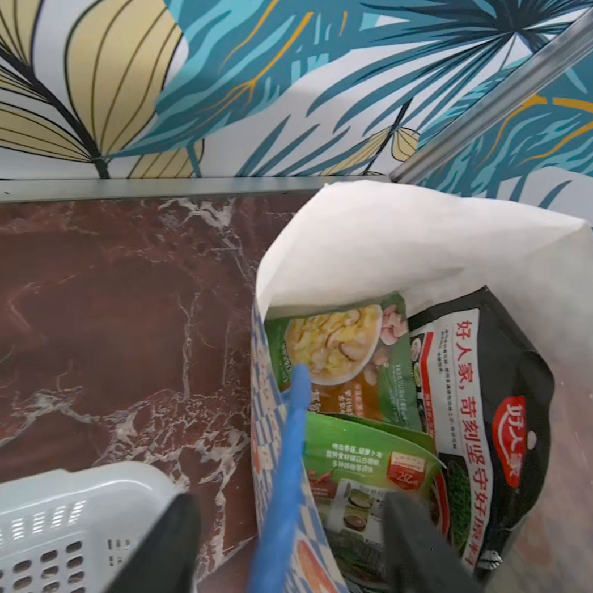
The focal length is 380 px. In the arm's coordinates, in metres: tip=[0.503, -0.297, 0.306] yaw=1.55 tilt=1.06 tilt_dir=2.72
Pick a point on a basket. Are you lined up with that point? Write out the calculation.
Basket: at (1, 559)
Going straight down, the gripper lands at: (115, 500)
Offset right in the picture: about -0.049 m
Offset up in the picture: about -0.033 m
Picture right, in the arm's axes = (cos(yaw), sin(yaw)) = (cos(1.55), sin(1.55)) = (0.021, 1.000)
Picture up, in the arm's axes = (-sin(yaw), cos(yaw)) = (-1.000, 0.021)
Move = offset right * picture right + offset up * picture up = -0.049 * (0.021, 1.000) + (-0.033) * (-1.000, 0.021) = (0.032, -0.050) m
New position = tip + move = (0.503, -0.297) + (0.032, -0.050) = (0.535, -0.347) m
Length of the move = sqrt(0.032^2 + (-0.050)^2) = 0.059 m
Lined up (within 0.02 m)? 0.059 >= 0.02, so no
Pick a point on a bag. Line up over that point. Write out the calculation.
Bag: at (360, 226)
Going straight down, the gripper lands at: (115, 500)
Offset right in the picture: about 0.107 m
Offset up in the picture: about 0.163 m
Picture right, in the arm's axes = (cos(yaw), sin(yaw)) = (cos(1.55), sin(1.55)) = (0.021, 1.000)
Picture up, in the arm's axes = (-sin(yaw), cos(yaw)) = (-1.000, 0.021)
Move = offset right * picture right + offset up * picture up = 0.107 * (0.021, 1.000) + 0.163 * (-1.000, 0.021) = (-0.161, 0.110) m
New position = tip + move = (0.503, -0.297) + (-0.161, 0.110) = (0.342, -0.187) m
Length of the move = sqrt((-0.161)^2 + 0.110^2) = 0.195 m
Lined up to begin with (within 0.02 m)? 0.195 >= 0.02, so no
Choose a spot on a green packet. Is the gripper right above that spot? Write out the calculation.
Green packet: at (353, 348)
Going straight down, the gripper lands at: (115, 500)
Offset right in the picture: about 0.185 m
Offset up in the picture: about 0.120 m
Picture right, in the arm's axes = (cos(yaw), sin(yaw)) = (cos(1.55), sin(1.55)) = (0.021, 1.000)
Picture up, in the arm's axes = (-sin(yaw), cos(yaw)) = (-1.000, 0.021)
Move = offset right * picture right + offset up * picture up = 0.185 * (0.021, 1.000) + 0.120 * (-1.000, 0.021) = (-0.116, 0.188) m
New position = tip + move = (0.503, -0.297) + (-0.116, 0.188) = (0.387, -0.109) m
Length of the move = sqrt((-0.116)^2 + 0.188^2) = 0.221 m
Lined up (within 0.02 m)? 0.221 >= 0.02, so no
